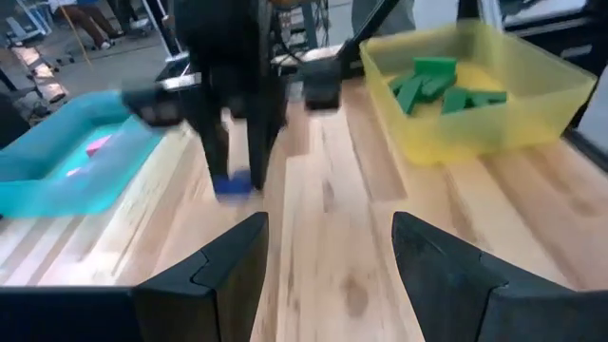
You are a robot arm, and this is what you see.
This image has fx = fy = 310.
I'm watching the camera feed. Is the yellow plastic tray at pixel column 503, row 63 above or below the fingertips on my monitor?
In the photo, the yellow plastic tray at pixel column 503, row 63 is above the fingertips.

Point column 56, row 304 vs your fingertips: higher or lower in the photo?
In the photo, point column 56, row 304 appears lower than the fingertips.

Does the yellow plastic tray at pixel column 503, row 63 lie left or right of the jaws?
That's right.

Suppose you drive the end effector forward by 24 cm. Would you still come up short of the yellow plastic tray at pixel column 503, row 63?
Yep.

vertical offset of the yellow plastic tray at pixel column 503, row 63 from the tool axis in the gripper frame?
Move the gripper 5.5 cm up.

